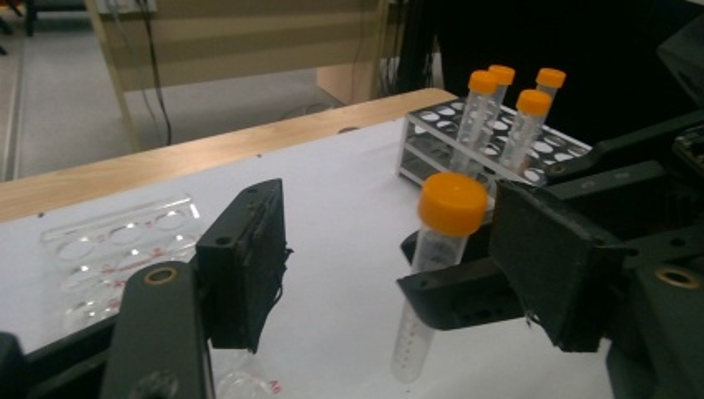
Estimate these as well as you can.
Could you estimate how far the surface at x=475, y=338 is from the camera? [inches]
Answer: 9.7
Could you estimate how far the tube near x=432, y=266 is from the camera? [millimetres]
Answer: 129
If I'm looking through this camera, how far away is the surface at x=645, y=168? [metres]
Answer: 0.121
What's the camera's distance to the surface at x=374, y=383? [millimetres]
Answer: 217
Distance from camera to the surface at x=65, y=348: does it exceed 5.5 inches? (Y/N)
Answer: N.
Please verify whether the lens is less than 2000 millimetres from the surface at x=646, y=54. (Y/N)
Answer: Y.
